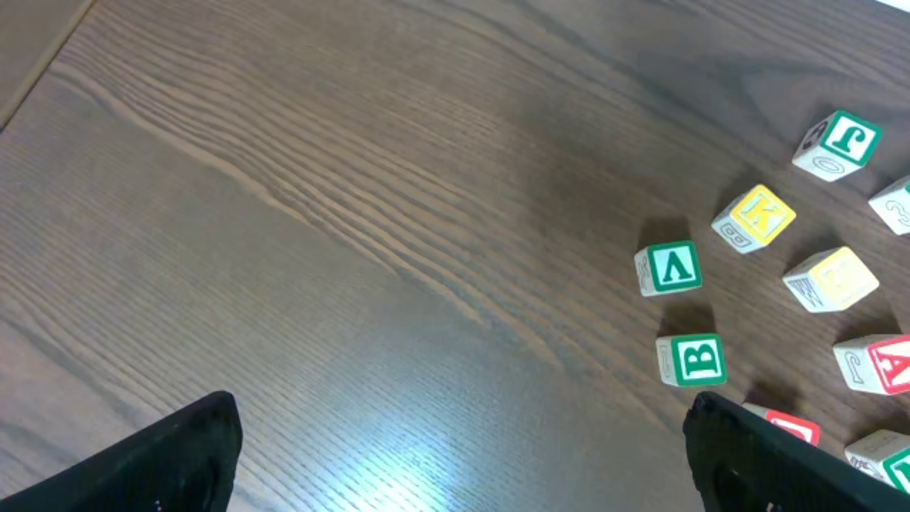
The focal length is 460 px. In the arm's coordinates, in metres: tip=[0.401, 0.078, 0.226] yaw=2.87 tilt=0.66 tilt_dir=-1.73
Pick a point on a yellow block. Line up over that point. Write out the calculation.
Yellow block: at (762, 214)
Spot straight below the gripper: (484, 370)
Gap right in the image ~ 0.179 m
Gap up in the image ~ 0.101 m
Image right, in the arm's axes = (cos(yaw), sin(yaw)) = (cos(2.87), sin(2.87)) = (-0.963, 0.268)
Image up, in the arm's axes = (-sin(yaw), cos(yaw)) = (-0.268, -0.963)
Move = gap right * image right + gap up * image up = 0.179 * (-0.963, 0.268) + 0.101 * (-0.268, -0.963) = (-0.199, -0.049) m
Goal = tip + move = (0.401, 0.078) + (-0.199, -0.049) = (0.202, 0.029) m
Length of the move = sqrt((-0.199)**2 + (-0.049)**2) = 0.205 m
Lined up before moving (within 0.02 m)? 0.205 >= 0.02, so no
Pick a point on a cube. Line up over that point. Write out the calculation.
Cube: at (835, 150)
Spot straight below the gripper: (484, 370)
Gap right in the image ~ 0.227 m
Gap up in the image ~ 0.142 m
Image right, in the arm's axes = (cos(yaw), sin(yaw)) = (cos(2.87), sin(2.87)) = (-0.963, 0.268)
Image up, in the arm's axes = (-sin(yaw), cos(yaw)) = (-0.268, -0.963)
Move = gap right * image right + gap up * image up = 0.227 * (-0.963, 0.268) + 0.142 * (-0.268, -0.963) = (-0.257, -0.076) m
Goal = tip + move = (0.401, 0.078) + (-0.257, -0.076) = (0.144, 0.002) m
Length of the move = sqrt((-0.257)**2 + (-0.076)**2) = 0.268 m
Lined up before moving (within 0.02 m)? 0.268 >= 0.02, so no
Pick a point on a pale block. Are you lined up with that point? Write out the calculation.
Pale block: at (829, 282)
Spot straight below the gripper: (484, 370)
Gap right in the image ~ 0.213 m
Gap up in the image ~ 0.056 m
Image right, in the arm's axes = (cos(yaw), sin(yaw)) = (cos(2.87), sin(2.87)) = (-0.963, 0.268)
Image up, in the arm's axes = (-sin(yaw), cos(yaw)) = (-0.268, -0.963)
Move = gap right * image right + gap up * image up = 0.213 * (-0.963, 0.268) + 0.056 * (-0.268, -0.963) = (-0.220, 0.003) m
Goal = tip + move = (0.401, 0.078) + (-0.220, 0.003) = (0.181, 0.081) m
Length of the move = sqrt((-0.220)**2 + 0.003**2) = 0.220 m
Lined up (within 0.02 m)? 0.220 >= 0.02, so no
